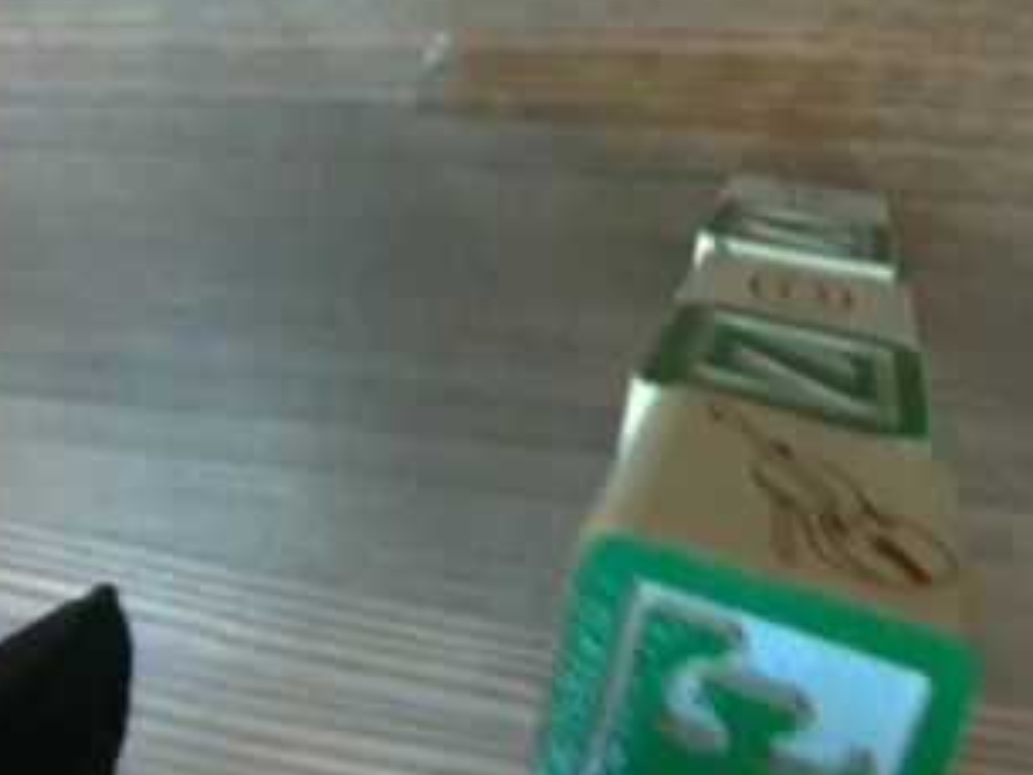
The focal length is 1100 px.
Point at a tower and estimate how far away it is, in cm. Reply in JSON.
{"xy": [784, 445], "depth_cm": 10.1}
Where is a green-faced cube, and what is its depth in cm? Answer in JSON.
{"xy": [746, 715], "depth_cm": 8.2}
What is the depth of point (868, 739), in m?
0.08
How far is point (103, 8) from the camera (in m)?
0.25
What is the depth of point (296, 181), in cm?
25.0
